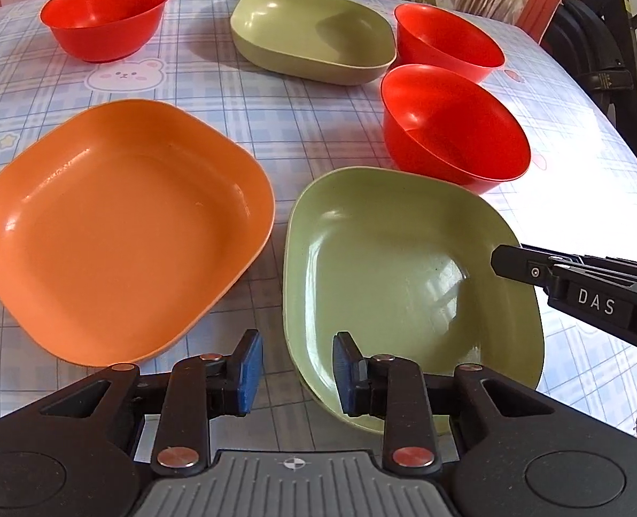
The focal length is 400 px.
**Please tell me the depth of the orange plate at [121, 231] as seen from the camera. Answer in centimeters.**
20.1cm

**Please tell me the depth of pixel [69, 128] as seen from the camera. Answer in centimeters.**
19.5cm

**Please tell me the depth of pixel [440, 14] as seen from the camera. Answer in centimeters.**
35.7cm

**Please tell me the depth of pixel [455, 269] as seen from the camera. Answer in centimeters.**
22.8cm

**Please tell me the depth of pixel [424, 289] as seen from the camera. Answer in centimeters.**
21.8cm

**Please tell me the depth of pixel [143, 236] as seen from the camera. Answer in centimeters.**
20.3cm

